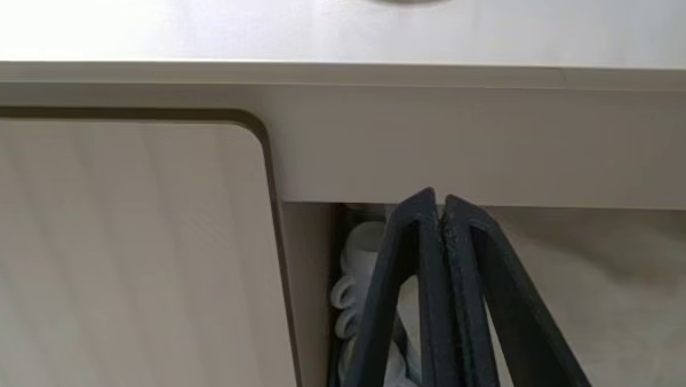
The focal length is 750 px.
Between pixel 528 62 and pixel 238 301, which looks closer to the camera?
pixel 528 62

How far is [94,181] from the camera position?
1.571ft

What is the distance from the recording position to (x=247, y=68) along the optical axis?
427mm

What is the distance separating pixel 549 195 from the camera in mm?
470

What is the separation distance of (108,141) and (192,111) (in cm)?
5.6

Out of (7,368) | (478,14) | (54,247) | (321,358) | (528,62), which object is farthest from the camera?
(321,358)

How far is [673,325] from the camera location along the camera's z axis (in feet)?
2.231

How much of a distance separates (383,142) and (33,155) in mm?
215

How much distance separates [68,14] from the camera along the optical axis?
1.579 ft

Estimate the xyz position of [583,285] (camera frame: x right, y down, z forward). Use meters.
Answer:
(0.232, 0.088, 0.706)

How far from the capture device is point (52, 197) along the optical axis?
49.0 centimetres

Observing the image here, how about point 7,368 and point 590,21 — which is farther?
point 7,368

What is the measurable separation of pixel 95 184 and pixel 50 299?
0.125 metres

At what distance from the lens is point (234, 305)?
53.9 centimetres

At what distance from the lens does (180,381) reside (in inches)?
23.74

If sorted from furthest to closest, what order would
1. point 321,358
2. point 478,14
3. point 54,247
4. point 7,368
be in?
point 321,358 → point 7,368 → point 54,247 → point 478,14

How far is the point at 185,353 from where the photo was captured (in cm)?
58.1

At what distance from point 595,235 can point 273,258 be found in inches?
14.55

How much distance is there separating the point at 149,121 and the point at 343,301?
15.34 inches

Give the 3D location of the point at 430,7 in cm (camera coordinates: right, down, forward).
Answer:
(5.5, -11.5, 47.2)

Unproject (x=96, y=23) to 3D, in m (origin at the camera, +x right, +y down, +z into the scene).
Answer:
(-0.150, -0.103, 0.471)

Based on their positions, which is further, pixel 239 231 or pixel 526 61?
pixel 239 231

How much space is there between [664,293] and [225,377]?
16.13 inches
